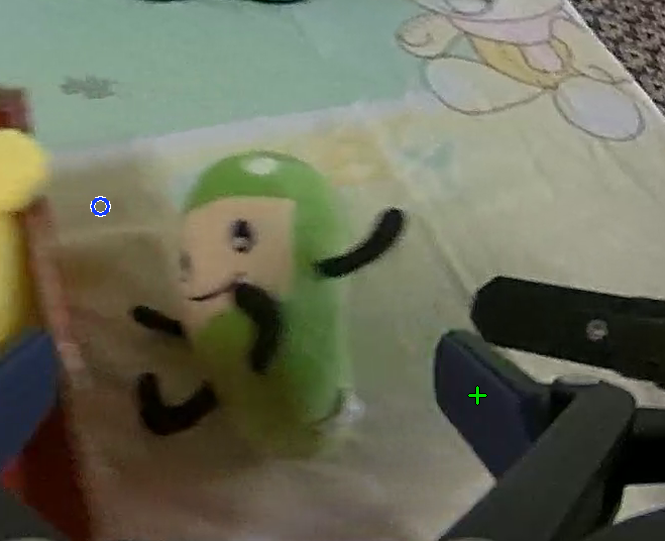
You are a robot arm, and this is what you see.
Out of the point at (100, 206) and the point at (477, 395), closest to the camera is the point at (477, 395).
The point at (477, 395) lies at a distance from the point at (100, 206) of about 11.9 in.
